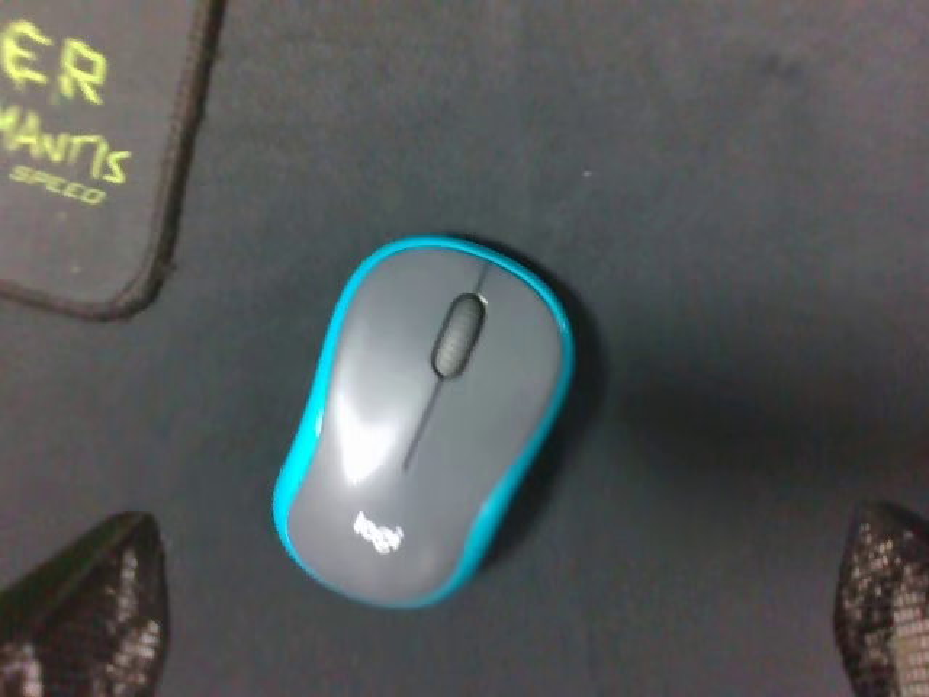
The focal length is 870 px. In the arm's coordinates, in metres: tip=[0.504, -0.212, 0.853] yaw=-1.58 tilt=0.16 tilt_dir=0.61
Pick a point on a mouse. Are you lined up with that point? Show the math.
Mouse: pixel (446, 363)
Where the gripper would land: (514, 386)
Offset right in the picture ~ -0.015 m
Offset up in the picture ~ 0.007 m
Picture right, in the arm's axes = (cos(yaw), sin(yaw)) = (cos(-1.58), sin(-1.58)) = (-0.009, -1.000)
Picture up, in the arm's axes = (-sin(yaw), cos(yaw)) = (1.000, -0.009)
Move = offset right * picture right + offset up * picture up = -0.015 * (-0.009, -1.000) + 0.007 * (1.000, -0.009) = (0.007, 0.015) m
Goal = tip + move = (0.504, -0.212) + (0.007, 0.015) = (0.511, -0.197) m
Distance to move = sqrt(0.007**2 + 0.015**2) = 0.017 m
Lined up (within 0.02 m)? 0.017 < 0.02, so yes
